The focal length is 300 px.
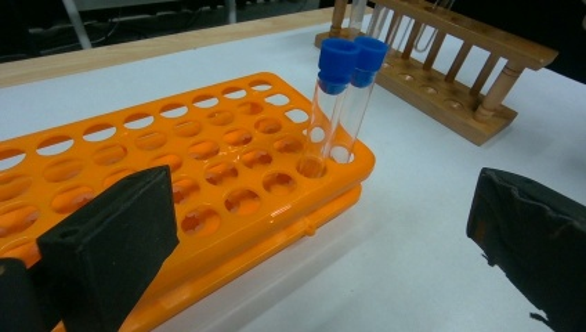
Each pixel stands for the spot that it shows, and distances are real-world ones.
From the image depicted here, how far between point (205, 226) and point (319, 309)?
3.09 inches

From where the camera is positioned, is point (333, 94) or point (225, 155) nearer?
point (333, 94)

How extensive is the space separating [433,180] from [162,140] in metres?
0.204

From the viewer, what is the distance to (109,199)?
6.8 cm

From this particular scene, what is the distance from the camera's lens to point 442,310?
170mm

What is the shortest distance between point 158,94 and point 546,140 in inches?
15.29

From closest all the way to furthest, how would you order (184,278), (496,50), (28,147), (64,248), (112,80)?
(64,248) → (184,278) → (28,147) → (496,50) → (112,80)

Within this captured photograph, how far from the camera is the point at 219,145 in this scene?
17.7cm

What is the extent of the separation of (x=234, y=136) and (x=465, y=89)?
0.272 meters

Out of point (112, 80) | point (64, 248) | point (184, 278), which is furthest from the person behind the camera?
point (112, 80)

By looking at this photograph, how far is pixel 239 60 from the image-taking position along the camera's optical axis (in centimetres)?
35.4

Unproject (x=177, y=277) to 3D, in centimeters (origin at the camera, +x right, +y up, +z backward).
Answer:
(-4.9, -4.7, -12.6)

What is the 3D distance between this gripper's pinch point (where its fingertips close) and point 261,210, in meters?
0.045

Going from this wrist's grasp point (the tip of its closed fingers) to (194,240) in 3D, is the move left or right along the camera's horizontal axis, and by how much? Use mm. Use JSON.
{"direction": "left", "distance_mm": 54}

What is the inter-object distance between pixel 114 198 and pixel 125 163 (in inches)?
4.13

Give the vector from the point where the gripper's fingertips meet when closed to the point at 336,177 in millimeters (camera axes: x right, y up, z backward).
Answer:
(15, 1, -55)

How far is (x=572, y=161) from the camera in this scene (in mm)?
279

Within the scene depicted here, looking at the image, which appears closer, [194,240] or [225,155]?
[194,240]

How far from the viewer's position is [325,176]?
0.168 m

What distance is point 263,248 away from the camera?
0.534ft

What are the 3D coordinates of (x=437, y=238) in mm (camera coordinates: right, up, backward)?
(99, -49, -204)

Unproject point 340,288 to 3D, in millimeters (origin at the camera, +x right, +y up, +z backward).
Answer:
(28, -71, -174)

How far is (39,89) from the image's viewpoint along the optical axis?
0.278m

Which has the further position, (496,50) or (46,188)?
(496,50)

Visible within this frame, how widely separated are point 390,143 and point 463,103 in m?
0.103

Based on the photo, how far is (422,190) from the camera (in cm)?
23.5

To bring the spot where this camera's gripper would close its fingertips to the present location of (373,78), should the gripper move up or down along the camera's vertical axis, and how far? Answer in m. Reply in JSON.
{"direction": "up", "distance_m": 0.051}
